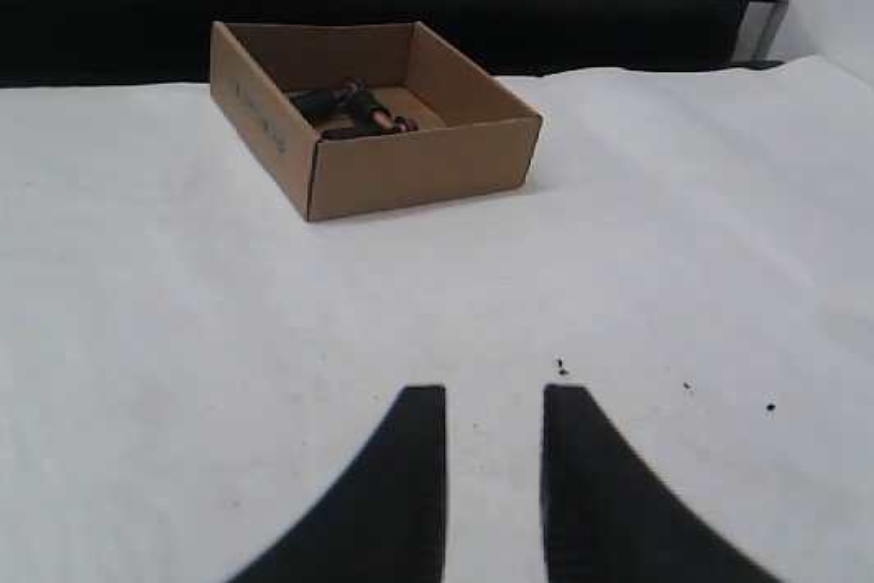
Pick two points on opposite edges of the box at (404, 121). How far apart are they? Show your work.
Real span ≈ 18.4 cm
Endpoints: (230, 121), (541, 121)
Apparent span = 541 − 230 = 311 px
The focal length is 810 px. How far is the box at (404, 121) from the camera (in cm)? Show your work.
Distance = focal length × real span ÷ apparent span = 810 × 18.4 ÷ 311 = 47.9 cm
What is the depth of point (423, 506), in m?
0.089
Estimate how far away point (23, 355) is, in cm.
31.1
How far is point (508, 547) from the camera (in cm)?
28.6
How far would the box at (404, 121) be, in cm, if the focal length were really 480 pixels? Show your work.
Distance = focal length × real span ÷ apparent span = 480 × 18.4 ÷ 311 = 28.4 cm
